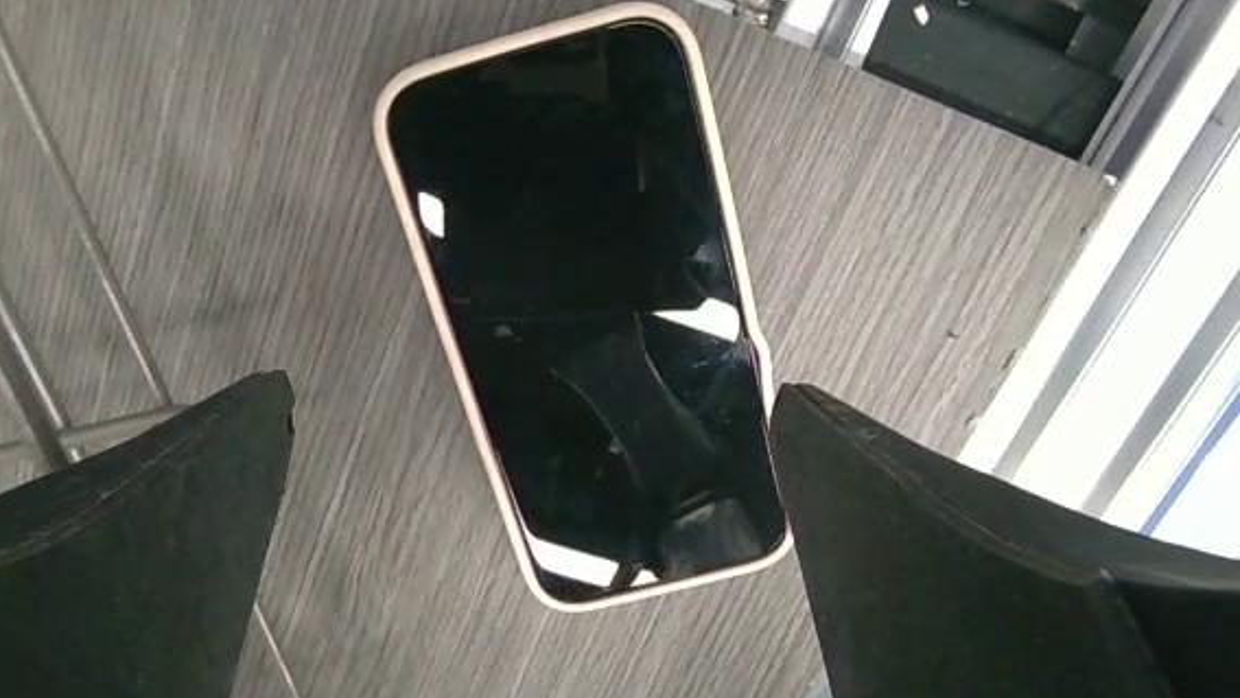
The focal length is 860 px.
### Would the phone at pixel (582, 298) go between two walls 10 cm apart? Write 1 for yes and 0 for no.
1

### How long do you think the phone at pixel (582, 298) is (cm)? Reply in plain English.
15.1 cm.

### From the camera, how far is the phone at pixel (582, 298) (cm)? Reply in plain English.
I'd estimate 20.9 cm.

